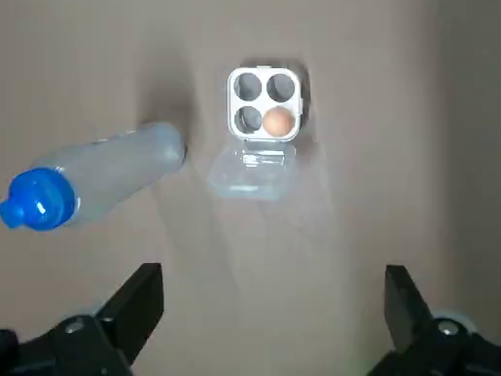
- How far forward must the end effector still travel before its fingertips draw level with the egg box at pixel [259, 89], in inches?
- approx. 15.5 inches
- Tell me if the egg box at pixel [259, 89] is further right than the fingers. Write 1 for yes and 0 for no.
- 0
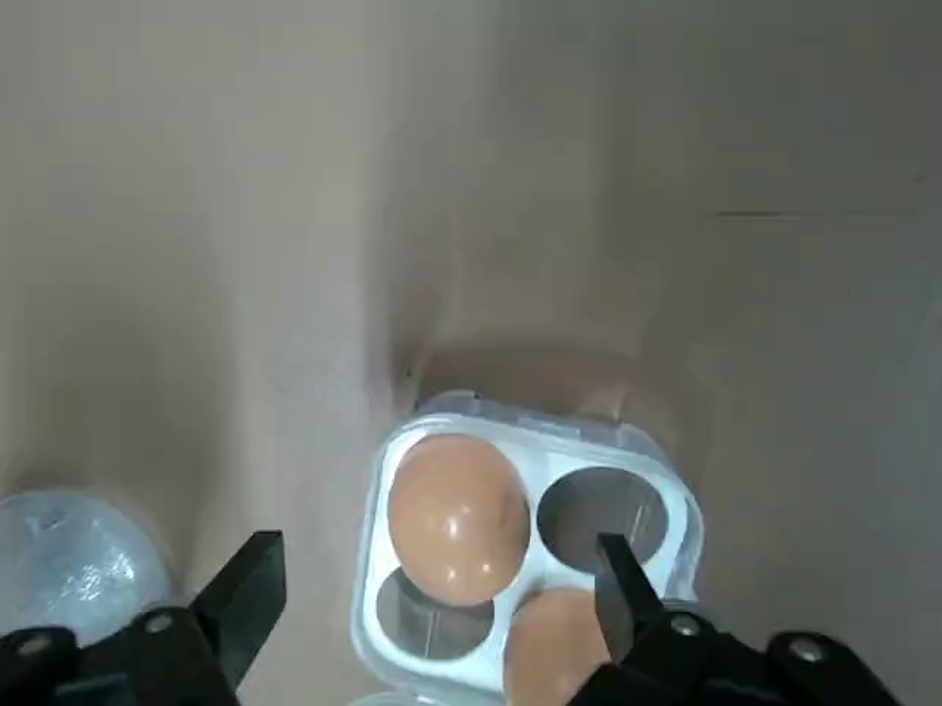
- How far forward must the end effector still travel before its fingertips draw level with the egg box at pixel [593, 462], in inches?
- approx. 0.6 inches
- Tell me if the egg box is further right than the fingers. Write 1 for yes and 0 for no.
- 1
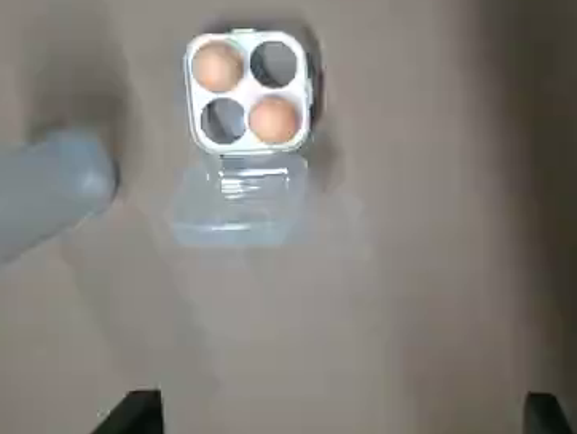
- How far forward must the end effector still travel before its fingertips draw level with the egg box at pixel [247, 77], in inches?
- approx. 15.0 inches
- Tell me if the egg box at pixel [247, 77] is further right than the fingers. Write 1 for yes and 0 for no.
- 0
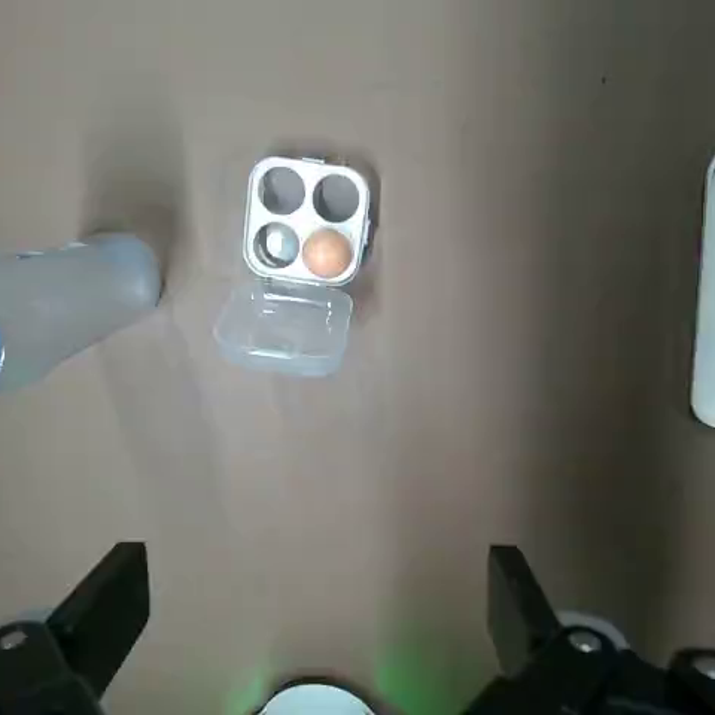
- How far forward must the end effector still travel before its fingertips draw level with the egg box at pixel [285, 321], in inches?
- approx. 12.9 inches
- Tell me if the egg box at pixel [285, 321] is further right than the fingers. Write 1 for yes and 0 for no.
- 0
